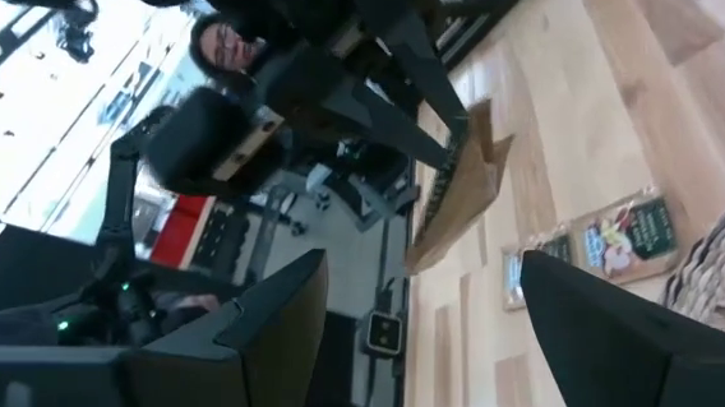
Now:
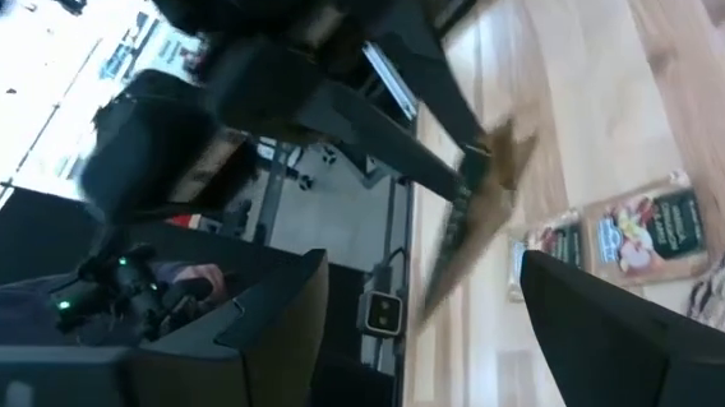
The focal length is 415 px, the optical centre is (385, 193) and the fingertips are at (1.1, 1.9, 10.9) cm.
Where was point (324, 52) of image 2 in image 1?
[348, 62]
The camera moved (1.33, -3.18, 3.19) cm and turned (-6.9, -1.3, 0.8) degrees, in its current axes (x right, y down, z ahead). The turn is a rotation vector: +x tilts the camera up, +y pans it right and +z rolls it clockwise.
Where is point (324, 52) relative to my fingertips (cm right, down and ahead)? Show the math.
Same point in image 1: (348, 62)
Lens distortion: small
With the camera's turn undone = (348, 62) rotated by (6.9, 1.3, -0.8) degrees = (354, 5)
Shift in y = 5 - 52 = -47 px
Pixels from centre = 5 - 193 = -188 px
Depth = (focal length * move down - pixels from centre * move ahead) / shift = (415 * (-3.18) - (-188) * 3.19) / (-47) = (-1319.7 - (-599.72)) / (-47) = -719.98 / (-47) = 15.3 cm
Right of the camera = (x - centre x) * depth / focal length = (324 - 385) * 15.3 / 415 = -2.2 cm
Down from the camera = (y - centre y) * depth / focal length = (52 - 193) * 15.3 / 415 = -5.2 cm
Offset = (right, down, depth) - fingertips = (-2.2, -5.2, 15.3) - (1.1, 1.9, 10.9) = (-3.3, -7.1, 4.4) cm
Between the fingers? no
